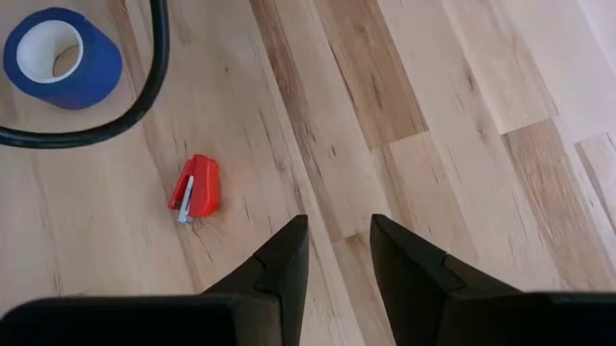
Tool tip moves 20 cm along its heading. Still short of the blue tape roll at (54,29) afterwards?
no
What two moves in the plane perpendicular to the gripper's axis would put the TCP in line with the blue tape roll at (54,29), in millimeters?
To line the gripper up with the blue tape roll at (54,29) in its own frame, it should move 185 mm left and 74 mm up.
